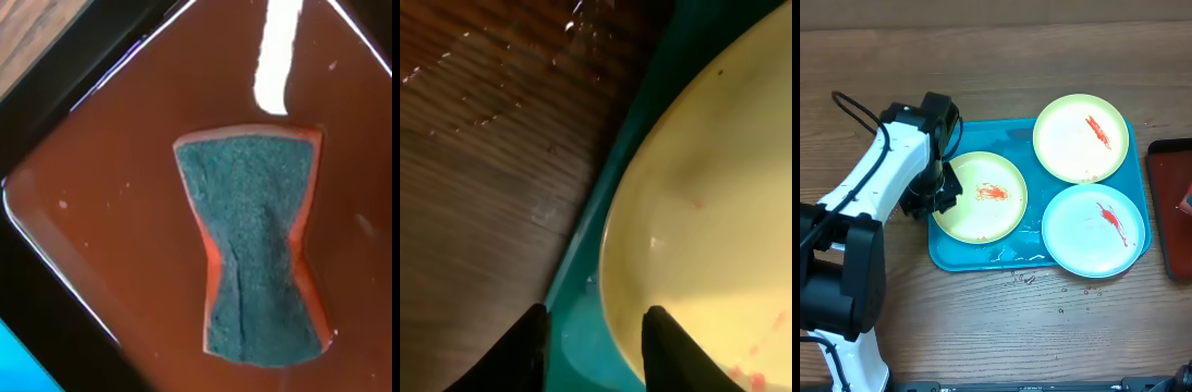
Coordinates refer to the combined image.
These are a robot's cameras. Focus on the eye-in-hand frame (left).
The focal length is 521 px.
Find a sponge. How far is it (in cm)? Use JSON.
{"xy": [261, 247], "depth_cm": 19.0}
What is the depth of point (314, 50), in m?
0.193
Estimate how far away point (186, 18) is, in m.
0.199
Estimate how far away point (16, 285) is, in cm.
23.3
